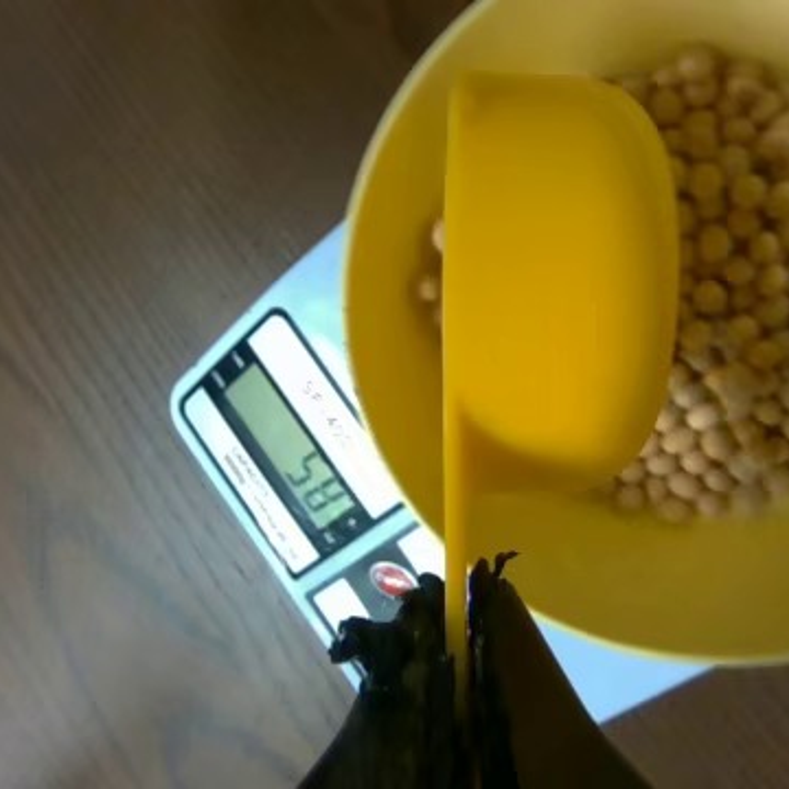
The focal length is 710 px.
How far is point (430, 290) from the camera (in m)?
0.145
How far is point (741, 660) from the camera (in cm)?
11.5
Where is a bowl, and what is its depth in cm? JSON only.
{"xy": [785, 584], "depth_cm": 12.7}
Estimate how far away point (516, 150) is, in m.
0.084
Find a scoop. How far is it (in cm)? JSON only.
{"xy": [562, 237], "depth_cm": 8.3}
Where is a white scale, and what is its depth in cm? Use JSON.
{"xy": [264, 408], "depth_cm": 21.4}
